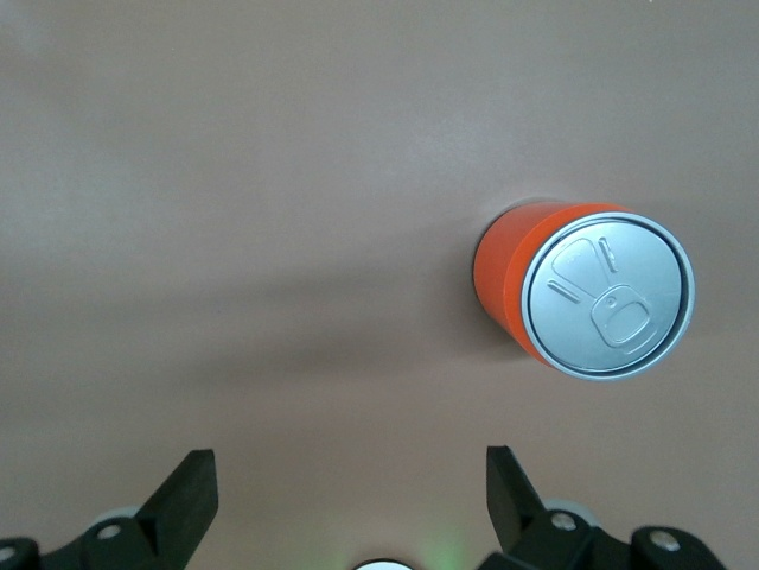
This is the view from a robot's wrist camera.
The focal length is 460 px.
alignment move for the large orange can located at [584, 304]?
(A) right 20.5 cm and up 1.1 cm
(B) left 20.5 cm and up 1.1 cm
Answer:
A
how far in front of the tool tip is the large orange can located at [584, 304], along the approach
(A) 27.3 cm
(B) 14.9 cm
Answer:
A
